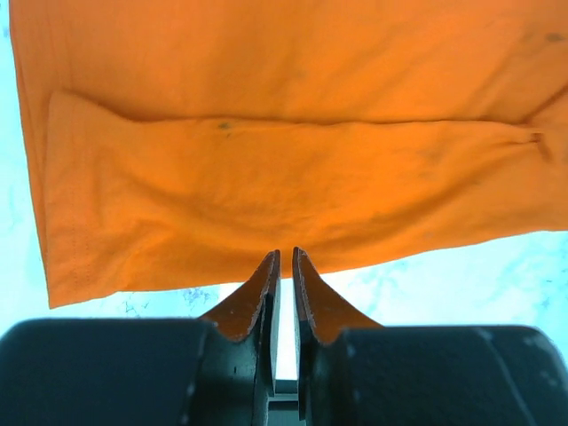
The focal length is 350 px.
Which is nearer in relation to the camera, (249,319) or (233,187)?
(249,319)

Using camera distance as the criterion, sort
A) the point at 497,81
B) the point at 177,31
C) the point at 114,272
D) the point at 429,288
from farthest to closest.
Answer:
the point at 429,288, the point at 497,81, the point at 114,272, the point at 177,31

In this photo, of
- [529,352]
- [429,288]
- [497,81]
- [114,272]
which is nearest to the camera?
[529,352]

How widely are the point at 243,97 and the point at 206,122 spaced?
3.0 cm

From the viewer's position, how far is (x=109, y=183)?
21.4cm

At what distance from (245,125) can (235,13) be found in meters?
0.068

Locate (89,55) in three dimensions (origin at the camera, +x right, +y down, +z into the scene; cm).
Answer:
(-11.4, -9.0, 19.6)

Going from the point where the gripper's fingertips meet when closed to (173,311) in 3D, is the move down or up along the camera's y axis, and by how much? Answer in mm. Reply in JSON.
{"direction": "down", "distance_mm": 54}

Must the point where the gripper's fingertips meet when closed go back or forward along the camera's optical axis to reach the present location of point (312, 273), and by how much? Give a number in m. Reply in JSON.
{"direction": "back", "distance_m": 0.037}

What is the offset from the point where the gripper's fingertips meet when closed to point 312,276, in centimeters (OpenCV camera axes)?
(0.9, 0.1, -4.0)

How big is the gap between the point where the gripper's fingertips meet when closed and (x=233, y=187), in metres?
0.107

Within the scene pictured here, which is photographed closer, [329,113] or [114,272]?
[114,272]

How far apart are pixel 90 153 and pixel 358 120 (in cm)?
18.3

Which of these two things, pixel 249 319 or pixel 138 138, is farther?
pixel 138 138

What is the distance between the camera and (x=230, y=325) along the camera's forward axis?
73 millimetres

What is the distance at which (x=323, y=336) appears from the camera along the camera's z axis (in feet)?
0.209

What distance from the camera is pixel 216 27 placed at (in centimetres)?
21.2

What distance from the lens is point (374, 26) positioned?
246 millimetres

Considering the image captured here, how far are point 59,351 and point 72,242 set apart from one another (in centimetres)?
21.6

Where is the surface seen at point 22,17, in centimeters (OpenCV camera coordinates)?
(-14.0, -10.4, 18.2)

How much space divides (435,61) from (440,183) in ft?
0.324

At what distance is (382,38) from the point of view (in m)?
0.250

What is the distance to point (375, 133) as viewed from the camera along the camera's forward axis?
26.7 centimetres

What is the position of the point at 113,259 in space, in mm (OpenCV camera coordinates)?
(-115, 30, 226)

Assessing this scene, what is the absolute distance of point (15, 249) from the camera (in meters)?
0.212

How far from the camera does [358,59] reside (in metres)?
0.248

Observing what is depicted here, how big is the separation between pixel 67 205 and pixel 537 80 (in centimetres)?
38.9
